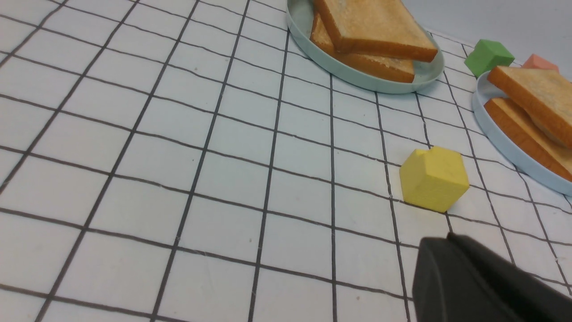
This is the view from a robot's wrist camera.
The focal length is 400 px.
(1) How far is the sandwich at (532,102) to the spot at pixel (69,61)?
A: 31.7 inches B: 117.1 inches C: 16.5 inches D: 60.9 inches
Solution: C: 16.5 inches
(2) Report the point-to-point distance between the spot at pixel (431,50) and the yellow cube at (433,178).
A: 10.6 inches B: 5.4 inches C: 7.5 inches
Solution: C: 7.5 inches
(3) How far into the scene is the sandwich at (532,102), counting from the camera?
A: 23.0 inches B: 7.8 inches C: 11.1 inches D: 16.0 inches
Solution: D: 16.0 inches
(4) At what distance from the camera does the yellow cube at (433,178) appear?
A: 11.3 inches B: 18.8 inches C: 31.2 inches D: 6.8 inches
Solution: A: 11.3 inches
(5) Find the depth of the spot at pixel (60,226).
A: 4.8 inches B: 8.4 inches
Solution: B: 8.4 inches
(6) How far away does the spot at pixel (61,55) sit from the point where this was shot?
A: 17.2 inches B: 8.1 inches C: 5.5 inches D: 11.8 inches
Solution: D: 11.8 inches
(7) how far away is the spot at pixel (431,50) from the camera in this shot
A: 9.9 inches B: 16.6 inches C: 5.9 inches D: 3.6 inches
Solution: B: 16.6 inches
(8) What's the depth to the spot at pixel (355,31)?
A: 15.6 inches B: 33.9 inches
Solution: A: 15.6 inches
